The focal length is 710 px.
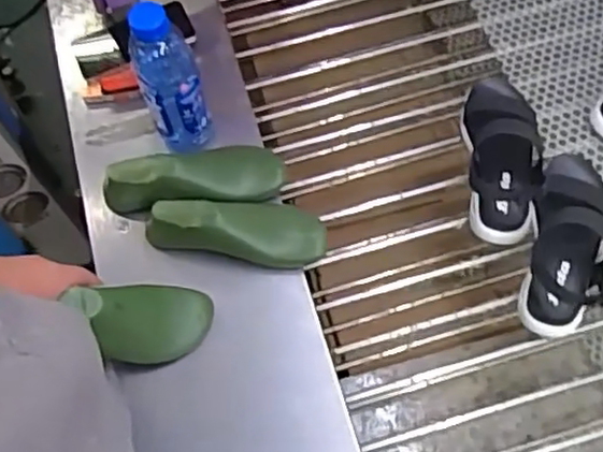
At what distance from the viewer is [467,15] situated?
1.139 meters

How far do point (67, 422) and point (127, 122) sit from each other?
599 millimetres

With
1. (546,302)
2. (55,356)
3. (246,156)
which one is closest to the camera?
(55,356)

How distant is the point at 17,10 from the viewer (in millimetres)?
2003

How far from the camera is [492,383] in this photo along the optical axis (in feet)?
3.266

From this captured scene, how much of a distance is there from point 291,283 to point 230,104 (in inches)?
11.58

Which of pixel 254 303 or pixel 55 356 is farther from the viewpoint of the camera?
pixel 254 303

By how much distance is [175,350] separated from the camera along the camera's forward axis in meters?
0.777

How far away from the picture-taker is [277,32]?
1.219m

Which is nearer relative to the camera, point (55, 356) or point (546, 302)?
point (55, 356)

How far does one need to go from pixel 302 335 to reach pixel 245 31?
24.73 inches

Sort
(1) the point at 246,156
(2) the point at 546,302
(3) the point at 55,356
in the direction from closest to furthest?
(3) the point at 55,356
(2) the point at 546,302
(1) the point at 246,156

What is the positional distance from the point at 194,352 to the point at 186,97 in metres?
0.291

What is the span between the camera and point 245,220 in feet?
2.717

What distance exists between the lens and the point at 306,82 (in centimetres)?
117.5

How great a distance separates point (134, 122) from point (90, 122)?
2.52 inches

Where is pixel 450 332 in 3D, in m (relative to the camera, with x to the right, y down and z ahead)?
(0.211, 0.150, 0.994)

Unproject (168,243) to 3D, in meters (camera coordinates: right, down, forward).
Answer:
(-0.158, 0.021, 0.845)

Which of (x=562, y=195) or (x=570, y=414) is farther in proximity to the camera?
(x=570, y=414)

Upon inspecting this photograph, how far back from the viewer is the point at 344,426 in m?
0.750

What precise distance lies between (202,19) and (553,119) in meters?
0.503

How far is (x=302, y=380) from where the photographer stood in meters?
0.778

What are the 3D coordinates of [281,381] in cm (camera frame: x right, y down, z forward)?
(-2.2, 17.2, 77.9)
